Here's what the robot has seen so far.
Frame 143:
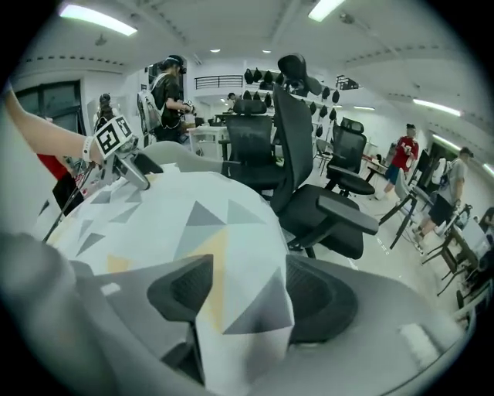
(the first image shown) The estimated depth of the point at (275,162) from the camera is 125 cm.
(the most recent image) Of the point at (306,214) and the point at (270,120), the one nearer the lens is the point at (306,214).
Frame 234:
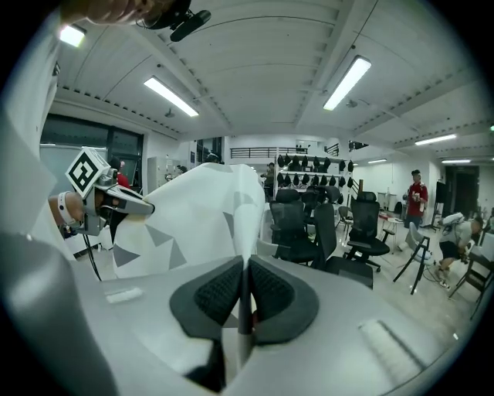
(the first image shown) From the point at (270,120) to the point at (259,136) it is 25 cm.
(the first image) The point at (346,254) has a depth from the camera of 42 cm.
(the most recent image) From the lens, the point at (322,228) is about 78 cm away.
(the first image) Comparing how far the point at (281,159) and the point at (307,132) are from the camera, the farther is the point at (281,159).
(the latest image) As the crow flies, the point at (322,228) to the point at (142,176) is 391 cm.
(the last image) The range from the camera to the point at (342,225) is 273 cm.
